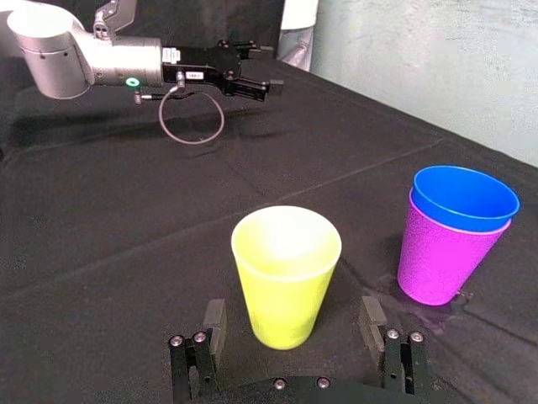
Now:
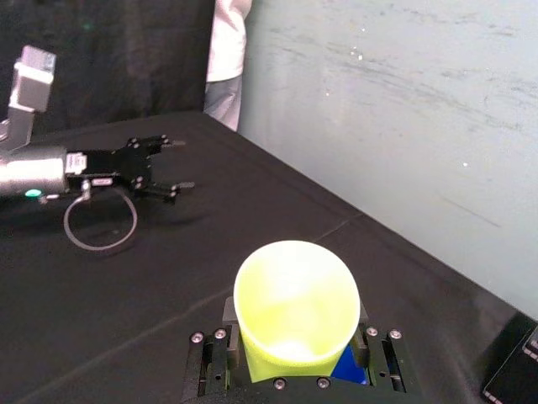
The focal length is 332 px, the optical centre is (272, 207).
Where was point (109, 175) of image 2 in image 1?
[202, 67]
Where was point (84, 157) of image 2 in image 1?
[178, 52]
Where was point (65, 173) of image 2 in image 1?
[162, 62]
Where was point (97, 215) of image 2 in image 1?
[183, 128]
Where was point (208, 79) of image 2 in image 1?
[283, 26]
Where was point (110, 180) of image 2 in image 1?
[202, 74]
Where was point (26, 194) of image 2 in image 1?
[127, 81]
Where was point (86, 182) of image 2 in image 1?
[180, 73]
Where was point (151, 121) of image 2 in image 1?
hidden
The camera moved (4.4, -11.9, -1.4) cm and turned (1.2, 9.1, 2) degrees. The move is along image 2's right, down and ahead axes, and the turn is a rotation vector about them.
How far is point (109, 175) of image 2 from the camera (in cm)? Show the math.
Match in image 1: (202, 67)
Lens distortion: small
Corrected for the turn = (202, 67) rotated by (-1.2, -9.1, -2) degrees = (140, 72)
Parallax in y = 72 − 175 = -103 px
Pixels from centre = 72 − 207 = -135 px
Depth = (focal length × move down − pixels from centre × move ahead) ÷ parallax = (332 × (-11.9) − (-135) × (-1.4)) ÷ (-103) = (-3950.8 − 189) ÷ (-103) = -4139.8 ÷ (-103) = 40.2 cm
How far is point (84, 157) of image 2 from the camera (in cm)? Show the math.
Match in image 1: (178, 52)
Lens distortion: small
Corrected for the turn = (178, 52) rotated by (-1.2, -9.1, -2) degrees = (113, 56)
Parallax in y = 56 − 157 = -101 px
Pixels from centre = 56 − 207 = -151 px
Depth = (focal length × move down − pixels from centre × move ahead) ÷ parallax = (332 × (-11.9) − (-151) × (-1.4)) ÷ (-101) = (-3950.8 − 211.4) ÷ (-101) = -4162.2 ÷ (-101) = 41.2 cm
